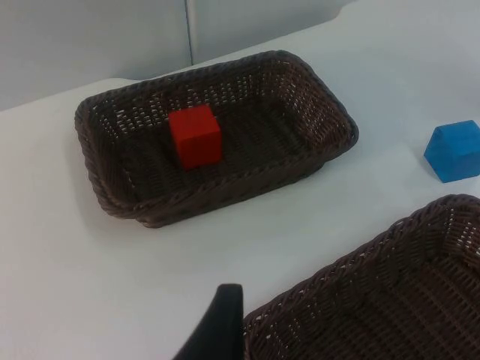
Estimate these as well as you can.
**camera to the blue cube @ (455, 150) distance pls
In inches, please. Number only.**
20.6

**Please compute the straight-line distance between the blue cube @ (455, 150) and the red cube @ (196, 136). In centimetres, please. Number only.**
29.3

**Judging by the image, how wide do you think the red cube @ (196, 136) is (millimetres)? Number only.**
52

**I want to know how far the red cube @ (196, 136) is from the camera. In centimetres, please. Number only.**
50.7

